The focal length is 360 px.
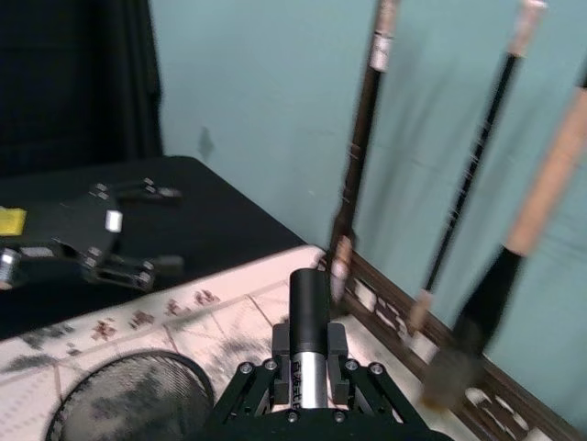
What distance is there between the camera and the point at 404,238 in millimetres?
539

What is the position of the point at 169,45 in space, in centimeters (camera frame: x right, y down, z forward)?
(-35.3, -50.7, 103.9)

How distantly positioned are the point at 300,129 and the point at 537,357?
52.6 cm

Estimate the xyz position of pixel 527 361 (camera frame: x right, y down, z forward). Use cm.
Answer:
(27.1, 16.1, 41.0)

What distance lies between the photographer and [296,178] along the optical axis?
0.766m

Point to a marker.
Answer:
(310,303)

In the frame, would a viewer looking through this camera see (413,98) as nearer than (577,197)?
No

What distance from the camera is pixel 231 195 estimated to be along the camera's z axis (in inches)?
29.77

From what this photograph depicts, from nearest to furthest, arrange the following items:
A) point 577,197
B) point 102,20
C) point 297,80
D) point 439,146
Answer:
point 577,197
point 439,146
point 297,80
point 102,20

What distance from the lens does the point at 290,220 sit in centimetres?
82.6

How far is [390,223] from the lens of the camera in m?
0.551

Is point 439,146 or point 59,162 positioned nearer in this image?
point 439,146

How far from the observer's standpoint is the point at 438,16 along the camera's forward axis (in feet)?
1.357

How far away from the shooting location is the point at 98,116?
1135 mm

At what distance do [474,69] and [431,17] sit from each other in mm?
83

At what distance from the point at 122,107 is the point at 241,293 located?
857 mm

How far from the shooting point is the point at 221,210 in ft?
2.309

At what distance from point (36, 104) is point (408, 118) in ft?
3.461
